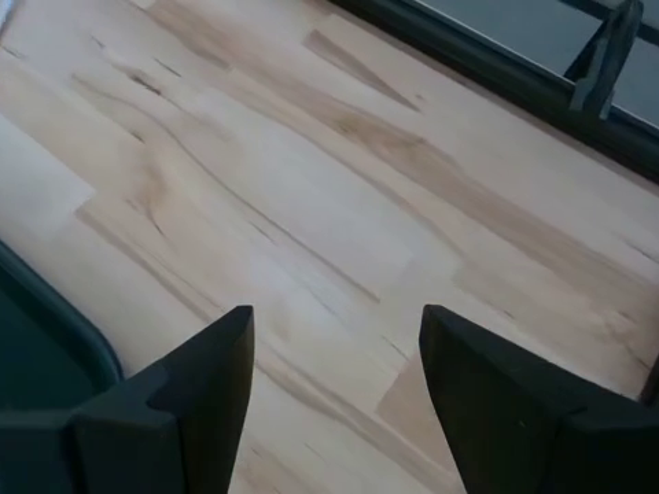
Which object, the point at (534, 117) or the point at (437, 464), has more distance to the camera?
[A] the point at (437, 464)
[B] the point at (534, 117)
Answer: B
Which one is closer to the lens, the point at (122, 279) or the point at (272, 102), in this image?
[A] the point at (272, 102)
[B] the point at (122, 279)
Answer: B
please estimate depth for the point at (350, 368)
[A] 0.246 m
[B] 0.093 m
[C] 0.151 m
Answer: A
